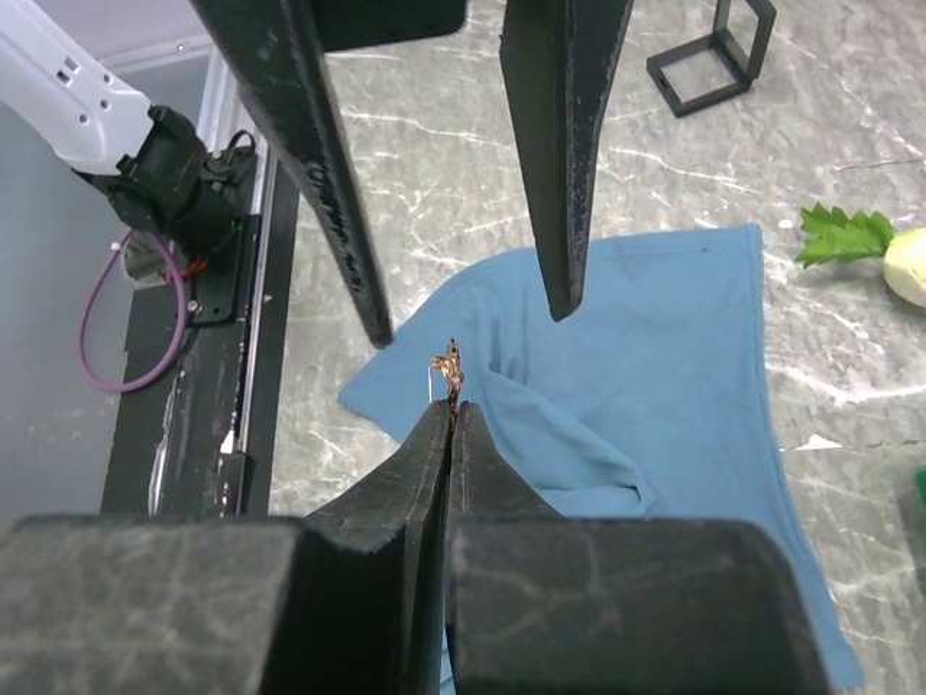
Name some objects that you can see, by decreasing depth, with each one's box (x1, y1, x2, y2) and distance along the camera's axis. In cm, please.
1. black cube frame: [647, 0, 777, 117], 49.7 cm
2. blue cloth: [340, 226, 864, 688], 42.5 cm
3. green object: [797, 203, 894, 268], 40.5 cm
4. white vegetable with leaves: [797, 203, 926, 308], 40.5 cm

